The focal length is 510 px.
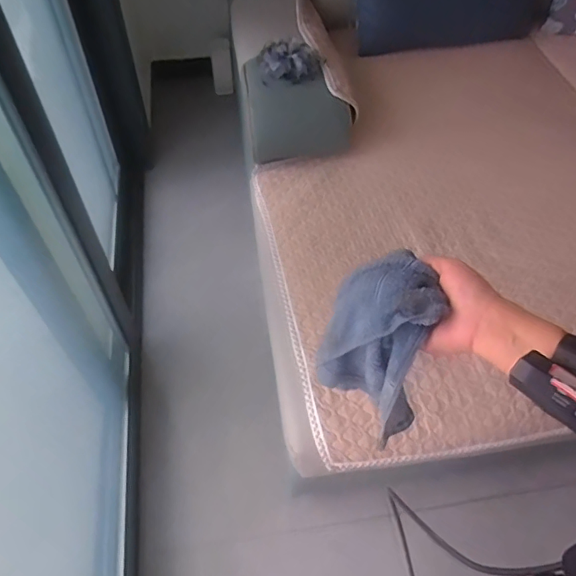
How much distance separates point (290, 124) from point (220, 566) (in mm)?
1122

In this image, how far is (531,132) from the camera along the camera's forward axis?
1.441 m

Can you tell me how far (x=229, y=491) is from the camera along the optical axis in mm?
1295

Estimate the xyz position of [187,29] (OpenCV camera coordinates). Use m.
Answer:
(-0.411, -1.059, 2.093)

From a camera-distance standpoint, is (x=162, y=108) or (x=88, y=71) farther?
(x=162, y=108)

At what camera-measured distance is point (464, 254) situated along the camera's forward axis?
1160mm

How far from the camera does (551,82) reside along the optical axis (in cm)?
160.5

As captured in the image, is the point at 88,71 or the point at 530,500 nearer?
the point at 530,500

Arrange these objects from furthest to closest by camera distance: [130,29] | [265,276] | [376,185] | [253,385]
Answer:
[130,29], [253,385], [376,185], [265,276]

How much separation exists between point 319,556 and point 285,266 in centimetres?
69.8

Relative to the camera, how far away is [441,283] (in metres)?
0.494

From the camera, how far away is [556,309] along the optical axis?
106.8cm

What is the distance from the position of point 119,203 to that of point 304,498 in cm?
107.5

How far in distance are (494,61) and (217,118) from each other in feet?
3.697

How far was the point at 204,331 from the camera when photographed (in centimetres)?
151.2

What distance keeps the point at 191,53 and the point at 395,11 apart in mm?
893

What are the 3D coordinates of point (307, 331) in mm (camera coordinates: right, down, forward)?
(39, 89, 1040)

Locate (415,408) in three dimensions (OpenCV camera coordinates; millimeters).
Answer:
(234, 222, 937)

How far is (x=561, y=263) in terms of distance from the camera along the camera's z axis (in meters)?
1.134

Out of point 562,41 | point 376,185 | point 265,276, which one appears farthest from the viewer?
point 562,41

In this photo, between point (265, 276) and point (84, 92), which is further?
point (84, 92)

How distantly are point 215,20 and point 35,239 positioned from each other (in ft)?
5.046

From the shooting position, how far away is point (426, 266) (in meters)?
0.500
